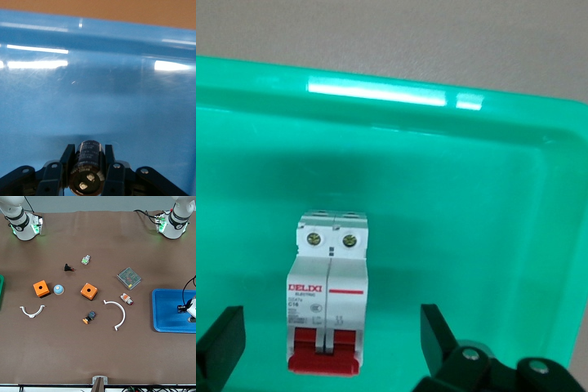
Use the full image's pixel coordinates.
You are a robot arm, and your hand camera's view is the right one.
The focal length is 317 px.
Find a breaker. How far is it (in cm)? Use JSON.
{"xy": [328, 295], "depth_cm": 14.4}
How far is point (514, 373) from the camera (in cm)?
10.2
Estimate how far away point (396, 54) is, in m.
0.178
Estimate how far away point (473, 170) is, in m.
0.190
